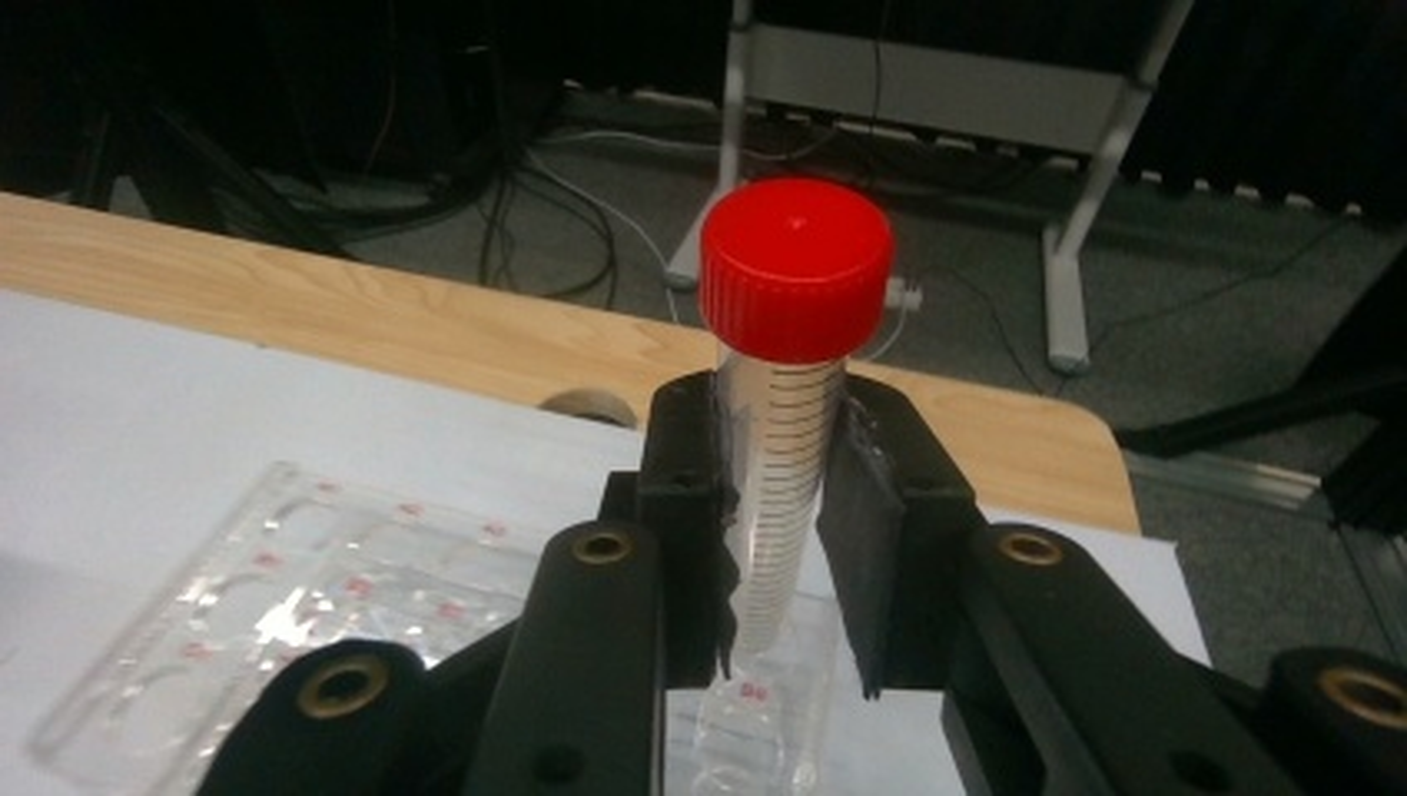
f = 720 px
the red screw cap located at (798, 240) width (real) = 0.018 metres.
